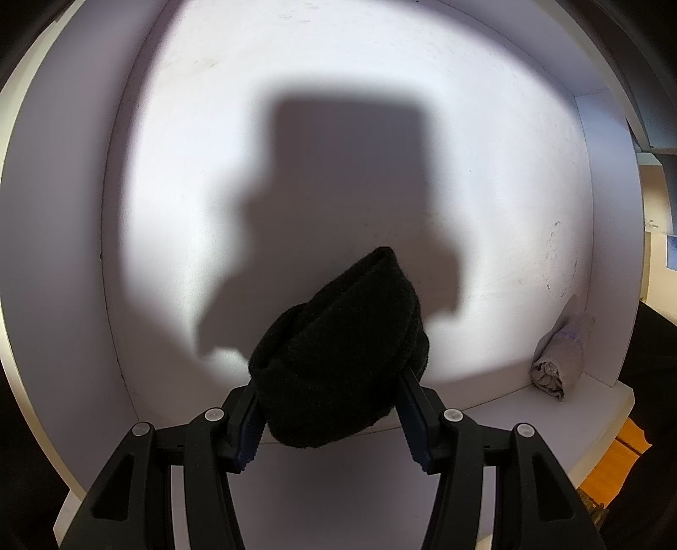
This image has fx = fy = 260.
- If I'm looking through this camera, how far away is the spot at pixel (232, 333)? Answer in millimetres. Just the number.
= 116
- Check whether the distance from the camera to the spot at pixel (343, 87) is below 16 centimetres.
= yes
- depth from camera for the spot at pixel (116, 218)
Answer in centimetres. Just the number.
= 8.8
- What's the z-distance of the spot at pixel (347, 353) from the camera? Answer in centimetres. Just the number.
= 9.1
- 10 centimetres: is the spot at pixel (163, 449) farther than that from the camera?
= no
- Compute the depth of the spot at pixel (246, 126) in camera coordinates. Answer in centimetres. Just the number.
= 9.4
